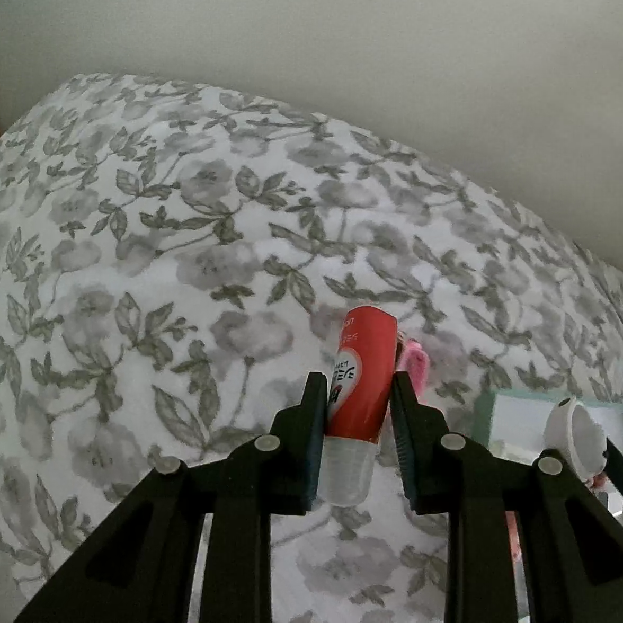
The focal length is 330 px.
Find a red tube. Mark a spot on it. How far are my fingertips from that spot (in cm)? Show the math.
Where the fingertips would meet: at (354, 383), depth: about 13.1 cm
Red tube: at (360, 384), depth: about 11.1 cm
Forward = object depth - fingertip depth = 11.1 - 13.1 = -2.0 cm
Right of the fingertips: about 0.2 cm
Down from the fingertips: about -0.5 cm
Total distance = sqrt(forward^2 + right^2 + down^2) = sqrt((-2.0)^2 + 0.2^2 + (-0.5)^2) = 2.1 cm
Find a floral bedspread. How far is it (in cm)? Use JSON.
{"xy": [148, 265], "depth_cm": 25.3}
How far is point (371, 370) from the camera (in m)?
0.113
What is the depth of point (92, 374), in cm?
20.0
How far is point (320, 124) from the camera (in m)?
0.404
